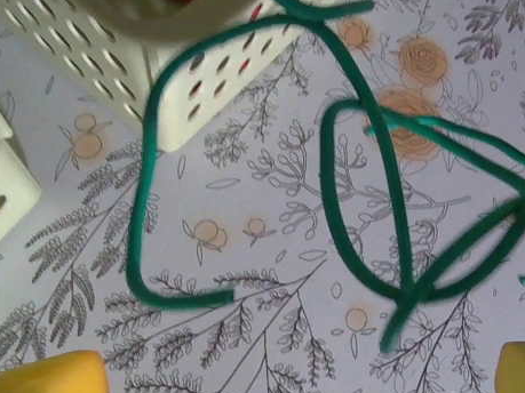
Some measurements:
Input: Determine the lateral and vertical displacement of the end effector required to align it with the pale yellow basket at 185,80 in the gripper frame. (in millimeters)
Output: Left 36mm and up 46mm.
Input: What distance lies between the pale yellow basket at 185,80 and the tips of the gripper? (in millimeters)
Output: Approx. 97mm.
